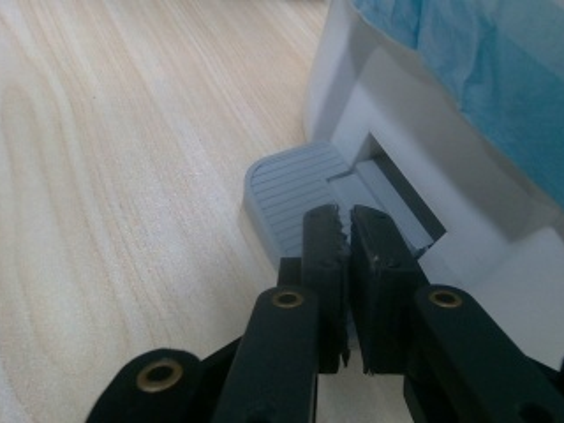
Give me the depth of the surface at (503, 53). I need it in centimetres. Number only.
6.4

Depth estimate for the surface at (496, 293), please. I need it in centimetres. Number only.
9.3

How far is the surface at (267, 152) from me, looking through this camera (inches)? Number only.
6.0

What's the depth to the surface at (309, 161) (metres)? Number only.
0.132

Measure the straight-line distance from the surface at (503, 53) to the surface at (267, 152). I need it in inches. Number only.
3.9

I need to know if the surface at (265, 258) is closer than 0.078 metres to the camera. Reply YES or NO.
NO

